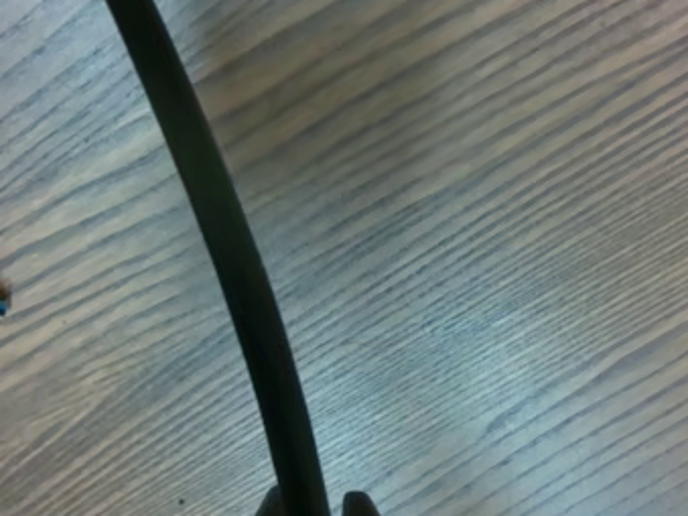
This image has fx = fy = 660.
Q: Estimate, in the real 3D scene, the distance from the spot at pixel 47,370 to the spot at pixel 561,500. I need it in cm. Return JSON.
A: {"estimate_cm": 21.2}
Q: farther from camera: the spot at pixel 561,500 than the spot at pixel 684,143? Return JSON.
A: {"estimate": true}
Q: Give me the depth of the spot at pixel 662,218. I need it in cm. Return JSON.
A: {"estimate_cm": 23.1}
Q: Camera-wise, the spot at pixel 299,165 or the spot at pixel 544,360, which is closer? Return JSON.
A: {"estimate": "spot at pixel 299,165"}
